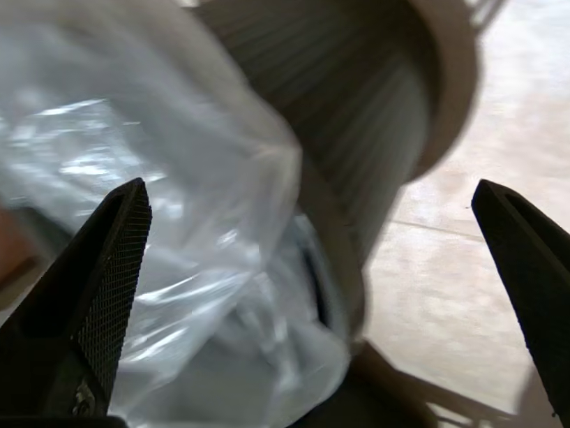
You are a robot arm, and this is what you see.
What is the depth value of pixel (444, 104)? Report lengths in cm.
41
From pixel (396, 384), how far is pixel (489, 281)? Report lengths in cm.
27
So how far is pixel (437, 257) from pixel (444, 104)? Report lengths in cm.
19
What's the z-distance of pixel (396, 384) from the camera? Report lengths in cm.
69
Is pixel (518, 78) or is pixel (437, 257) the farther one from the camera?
pixel (437, 257)
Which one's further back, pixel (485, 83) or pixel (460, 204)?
pixel (460, 204)
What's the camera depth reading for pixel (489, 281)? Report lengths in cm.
50
